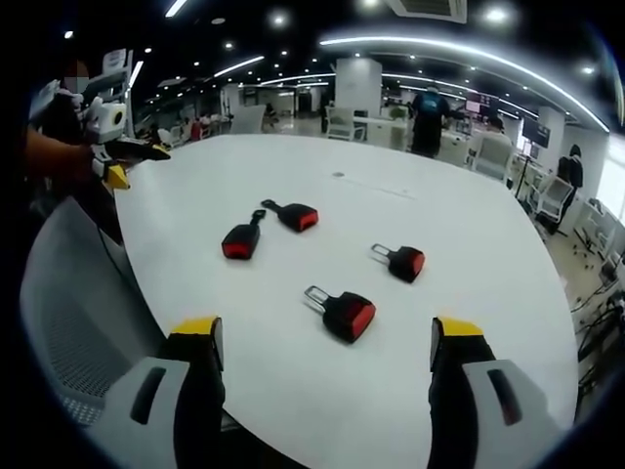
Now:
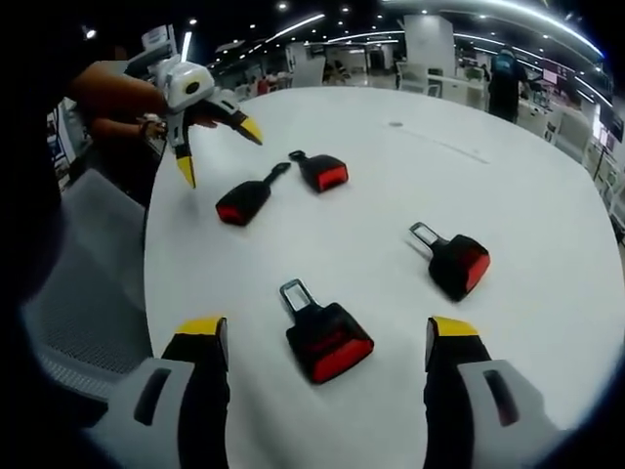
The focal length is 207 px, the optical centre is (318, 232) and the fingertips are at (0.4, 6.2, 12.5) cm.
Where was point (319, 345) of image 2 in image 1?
[349, 313]
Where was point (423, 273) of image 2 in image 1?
[385, 272]
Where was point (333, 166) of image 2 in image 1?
[309, 212]
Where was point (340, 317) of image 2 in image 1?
[353, 296]
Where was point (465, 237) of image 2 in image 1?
[406, 247]
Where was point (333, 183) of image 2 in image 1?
[308, 224]
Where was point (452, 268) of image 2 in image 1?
[403, 265]
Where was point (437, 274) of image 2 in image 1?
[394, 270]
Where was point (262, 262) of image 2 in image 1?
[275, 282]
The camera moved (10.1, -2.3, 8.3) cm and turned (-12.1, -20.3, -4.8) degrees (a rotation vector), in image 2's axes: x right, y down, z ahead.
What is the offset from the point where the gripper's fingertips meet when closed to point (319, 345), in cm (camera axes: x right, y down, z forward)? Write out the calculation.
Same point in image 1: (349, 313)
Lens distortion: significant, but it mostly cancels in the depth
Corrected for the turn = (349, 313) rotated by (12.1, 20.3, 4.8) degrees = (421, 277)
Shift in x = 421 - 319 = 102 px
Pixels from centre = 421 - 318 = 103 px
Depth = (focal length · move right - pixels from centre · move ahead) / shift = (207 · 10.1 - 103 · 8.3) / 102 = (2090.7 - 854.9) / 102 = 1235.8 / 102 = 12.1 cm
Right of the camera ≈ 0.1 cm
Down from the camera ≈ 7.4 cm
Offset = (right, down, depth) - fingertips = (0.1, 7.4, 12.1) - (0.4, 6.2, 12.5) = (-0.3, 1.2, -0.4) cm
Between the fingers? maybe
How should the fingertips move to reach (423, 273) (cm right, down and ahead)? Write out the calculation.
Same point in image 1: (385, 272)
Lens distortion: too large to triangulate
Depth ≈ 17.5 cm
Right of the camera ≈ 9.9 cm
Down from the camera ≈ 3.9 cm
Offset = (right, down, depth) - fingertips = (9.9, 3.9, 17.5) - (0.4, 6.2, 12.5) = (9.5, -2.3, 5.0) cm
Between the fingers? no
